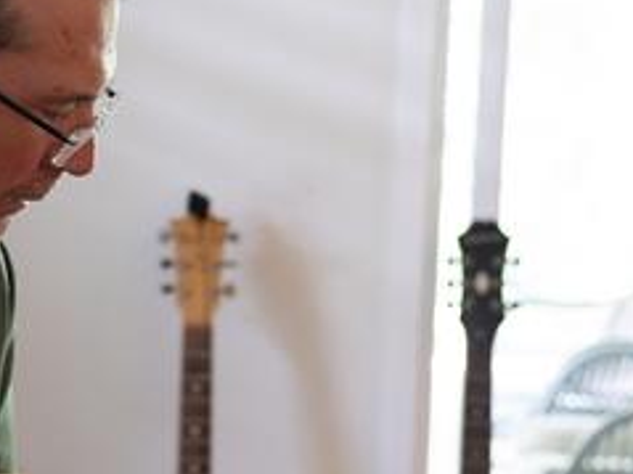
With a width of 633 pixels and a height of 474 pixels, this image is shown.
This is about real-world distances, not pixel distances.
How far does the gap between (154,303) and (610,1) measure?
823 mm

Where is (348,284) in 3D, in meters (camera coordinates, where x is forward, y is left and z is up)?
(2.83, -0.05, -0.07)

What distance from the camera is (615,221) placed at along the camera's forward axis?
2.92 meters

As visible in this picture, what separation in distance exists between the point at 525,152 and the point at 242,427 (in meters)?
0.61

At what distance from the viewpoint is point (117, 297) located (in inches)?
113

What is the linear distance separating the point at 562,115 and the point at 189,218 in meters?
0.60

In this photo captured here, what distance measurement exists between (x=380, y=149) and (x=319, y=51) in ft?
0.56

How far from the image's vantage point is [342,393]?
285cm

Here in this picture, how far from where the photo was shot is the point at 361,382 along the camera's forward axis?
2.85 meters

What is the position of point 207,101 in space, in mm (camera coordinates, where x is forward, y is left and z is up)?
(2807, 163, 203)

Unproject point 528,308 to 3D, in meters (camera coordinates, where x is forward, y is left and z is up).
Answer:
(2.94, -0.33, -0.11)

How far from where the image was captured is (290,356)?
2851 millimetres

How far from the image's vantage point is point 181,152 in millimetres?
2821

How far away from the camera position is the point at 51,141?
151cm

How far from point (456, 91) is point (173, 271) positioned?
51 cm

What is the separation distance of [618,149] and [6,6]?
1.63m

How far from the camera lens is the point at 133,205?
2.84 meters

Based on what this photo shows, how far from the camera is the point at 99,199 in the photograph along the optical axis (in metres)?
2.84
